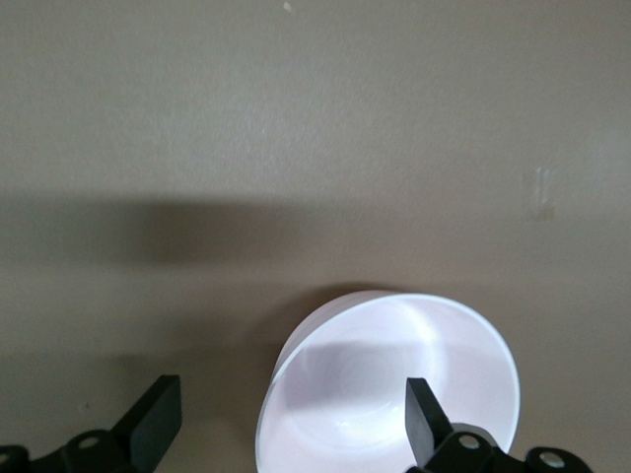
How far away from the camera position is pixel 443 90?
0.182m

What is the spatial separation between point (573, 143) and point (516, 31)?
0.217 feet

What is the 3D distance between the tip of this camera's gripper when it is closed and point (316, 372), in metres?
0.027

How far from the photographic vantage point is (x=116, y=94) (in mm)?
154

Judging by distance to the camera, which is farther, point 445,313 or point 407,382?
point 445,313

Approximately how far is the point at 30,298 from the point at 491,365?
0.205 m

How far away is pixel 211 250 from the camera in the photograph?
0.567 feet

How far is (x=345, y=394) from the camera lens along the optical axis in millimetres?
194

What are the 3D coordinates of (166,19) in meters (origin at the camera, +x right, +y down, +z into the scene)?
(-0.062, -0.090, 0.153)

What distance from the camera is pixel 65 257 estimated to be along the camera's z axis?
160 mm

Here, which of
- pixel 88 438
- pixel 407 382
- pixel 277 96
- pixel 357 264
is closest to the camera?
pixel 88 438

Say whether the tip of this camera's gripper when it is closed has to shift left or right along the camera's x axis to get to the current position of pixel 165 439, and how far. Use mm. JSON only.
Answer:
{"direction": "left", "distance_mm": 44}

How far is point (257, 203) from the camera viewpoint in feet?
0.568

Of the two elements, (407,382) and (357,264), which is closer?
(407,382)

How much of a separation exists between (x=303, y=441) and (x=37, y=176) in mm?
167

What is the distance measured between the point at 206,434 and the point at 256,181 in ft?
0.414

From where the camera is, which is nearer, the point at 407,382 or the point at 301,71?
the point at 407,382

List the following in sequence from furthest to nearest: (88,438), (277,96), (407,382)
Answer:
1. (277,96)
2. (407,382)
3. (88,438)

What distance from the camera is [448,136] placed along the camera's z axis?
186 mm

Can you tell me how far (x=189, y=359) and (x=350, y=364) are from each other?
0.078m

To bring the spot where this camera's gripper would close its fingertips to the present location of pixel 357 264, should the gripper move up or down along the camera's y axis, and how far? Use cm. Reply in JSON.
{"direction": "up", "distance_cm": 5.1}

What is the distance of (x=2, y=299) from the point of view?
15.8cm

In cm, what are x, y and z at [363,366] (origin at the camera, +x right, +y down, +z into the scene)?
(2.3, 6.3, 19.3)

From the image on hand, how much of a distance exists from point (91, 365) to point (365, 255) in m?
0.135

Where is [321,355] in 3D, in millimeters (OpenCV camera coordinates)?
(2, 56, 188)

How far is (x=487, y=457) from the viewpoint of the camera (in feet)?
0.321

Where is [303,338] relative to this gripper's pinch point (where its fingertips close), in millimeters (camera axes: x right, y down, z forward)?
(4, -20, 0)
